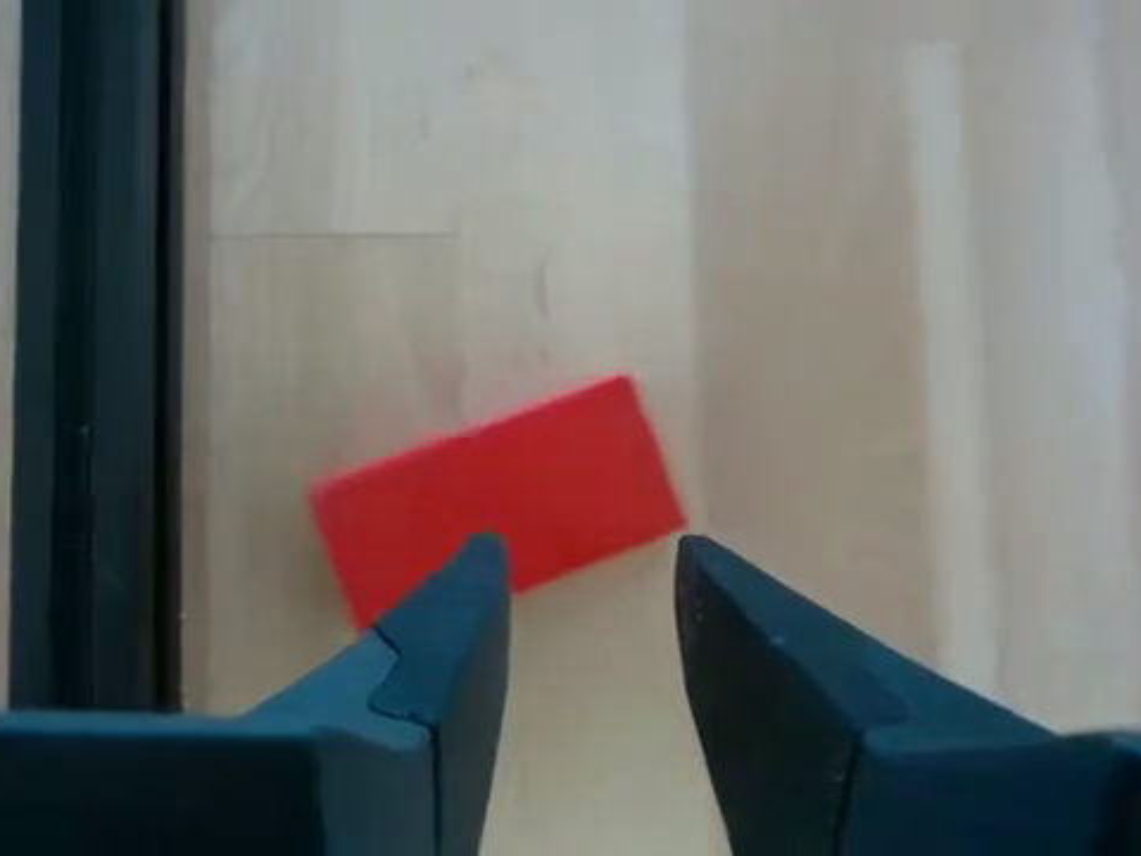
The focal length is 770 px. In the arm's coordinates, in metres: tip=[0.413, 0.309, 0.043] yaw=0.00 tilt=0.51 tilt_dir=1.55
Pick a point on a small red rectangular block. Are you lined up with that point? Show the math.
Small red rectangular block: pixel (552, 479)
Going straight down, the gripper lands at: (583, 570)
Offset right in the picture: about -0.005 m
Offset up in the picture: about 0.016 m
Picture right, in the arm's axes = (cos(yaw), sin(yaw)) = (cos(0.00), sin(0.00)) = (1.000, 0.000)
Picture up, in the arm's axes = (-sin(yaw), cos(yaw)) = (0.000, 1.000)
Move = offset right * picture right + offset up * picture up = -0.005 * (1.000, 0.000) + 0.016 * (0.000, 1.000) = (-0.005, 0.016) m
Target = tip + move = (0.413, 0.309) + (-0.005, 0.016) = (0.408, 0.325) m
Length of the move = sqrt((-0.005)^2 + 0.016^2) = 0.017 m
Lined up (within 0.02 m)? 0.017 < 0.02, so yes
